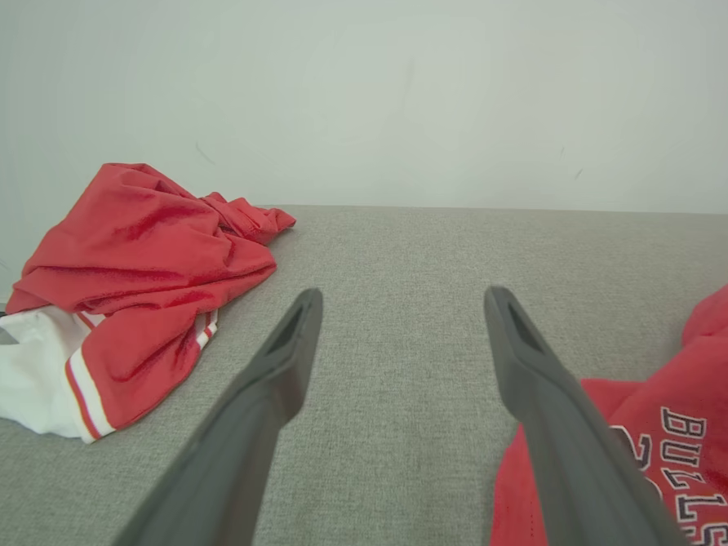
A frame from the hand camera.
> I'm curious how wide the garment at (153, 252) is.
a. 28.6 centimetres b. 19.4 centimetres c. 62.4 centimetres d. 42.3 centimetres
b.
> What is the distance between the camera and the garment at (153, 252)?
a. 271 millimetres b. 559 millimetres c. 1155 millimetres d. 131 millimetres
a.
